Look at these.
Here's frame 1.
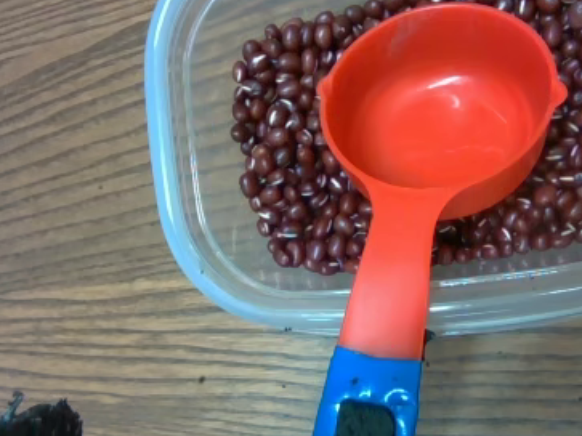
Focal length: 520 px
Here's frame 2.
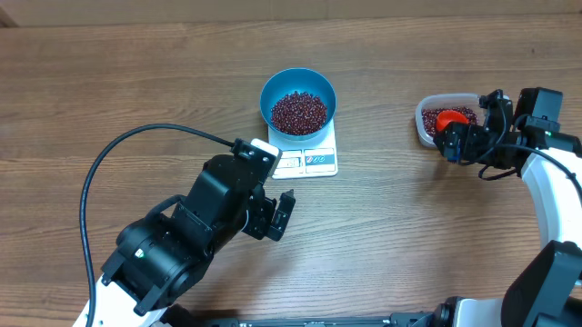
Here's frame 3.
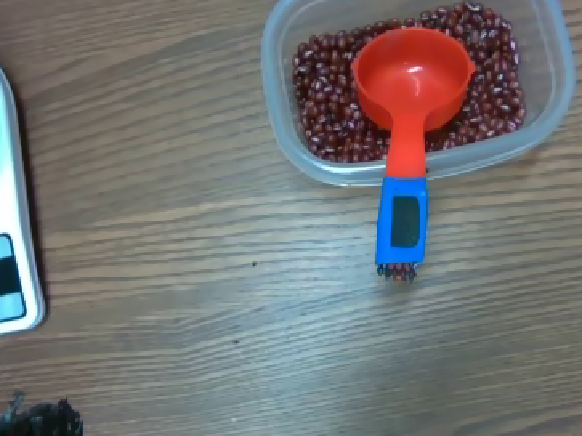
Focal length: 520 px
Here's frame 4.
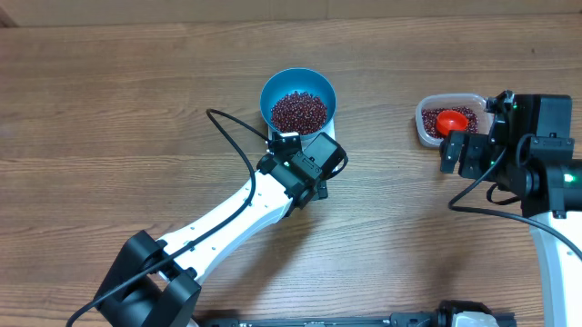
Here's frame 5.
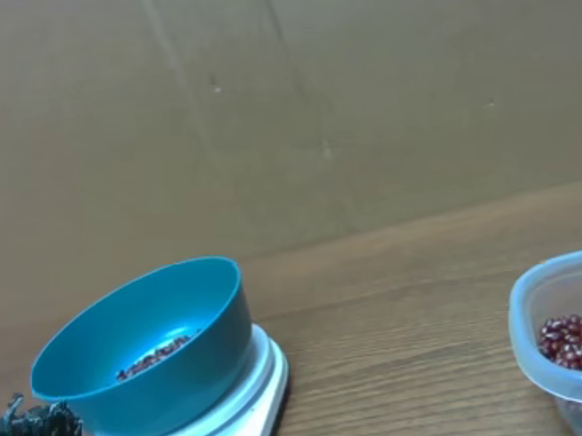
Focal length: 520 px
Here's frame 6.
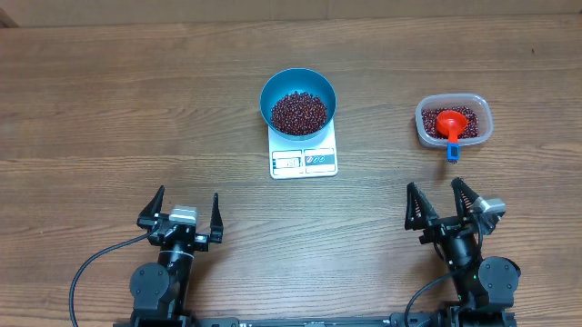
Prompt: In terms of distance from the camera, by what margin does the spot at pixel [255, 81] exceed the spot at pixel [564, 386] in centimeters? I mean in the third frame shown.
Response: 6.3 cm

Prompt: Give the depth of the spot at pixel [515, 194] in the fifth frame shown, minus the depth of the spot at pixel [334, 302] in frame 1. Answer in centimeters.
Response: 44.3 cm

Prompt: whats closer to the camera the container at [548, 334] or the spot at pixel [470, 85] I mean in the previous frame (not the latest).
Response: the container at [548, 334]

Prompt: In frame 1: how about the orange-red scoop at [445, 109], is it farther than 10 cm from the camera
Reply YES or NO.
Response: YES

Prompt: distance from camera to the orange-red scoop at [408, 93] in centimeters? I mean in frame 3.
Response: 31.4 cm

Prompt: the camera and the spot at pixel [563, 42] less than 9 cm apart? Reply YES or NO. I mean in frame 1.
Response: NO

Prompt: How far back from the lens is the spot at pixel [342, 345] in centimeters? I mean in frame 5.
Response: 44.5 cm

